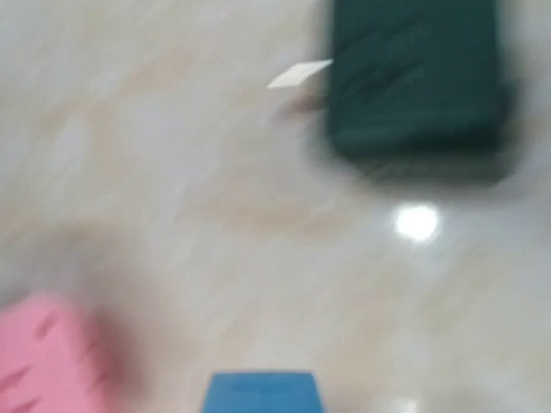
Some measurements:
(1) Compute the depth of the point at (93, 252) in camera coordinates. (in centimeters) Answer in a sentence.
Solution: The point at (93, 252) appears at a camera distance of 27.0cm.
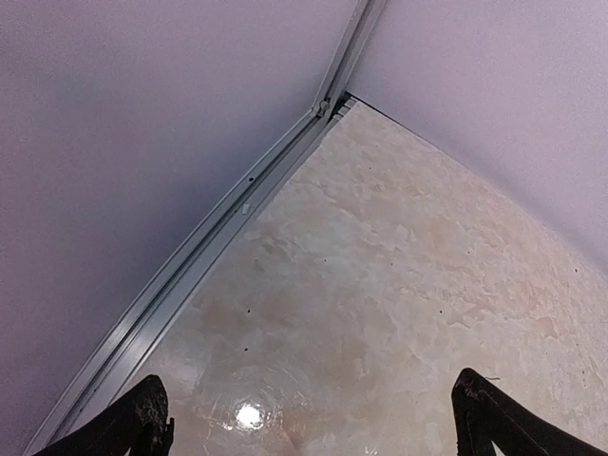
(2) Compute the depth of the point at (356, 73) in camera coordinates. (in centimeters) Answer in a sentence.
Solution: The point at (356, 73) appears at a camera distance of 43.4cm.
